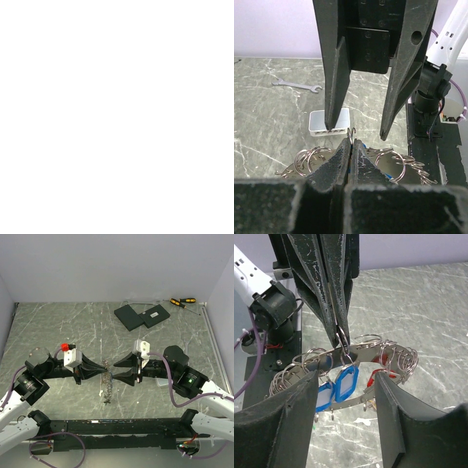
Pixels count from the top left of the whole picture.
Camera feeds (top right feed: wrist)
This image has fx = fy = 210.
Is the wrench at (297, 86) less than 30 centimetres away from where the picture was taken?
1. Yes 2. No
2.
More than 30 centimetres between the camera and the point at (407, 39)?
1. Yes 2. No
2.
Which is nearest the camera out of the white box at (318, 121) and the point at (410, 30)?
1. the white box at (318, 121) 2. the point at (410, 30)
2.
Where along the depth axis is the point at (415, 36), counting from the camera?
1. 14.9 centimetres 2. 9.1 centimetres
1.
how far away is the point at (449, 197) from the camera in this shot
1. 0.4 centimetres 2. 1.5 centimetres 3. 3.2 centimetres 4. 0.7 centimetres
3.
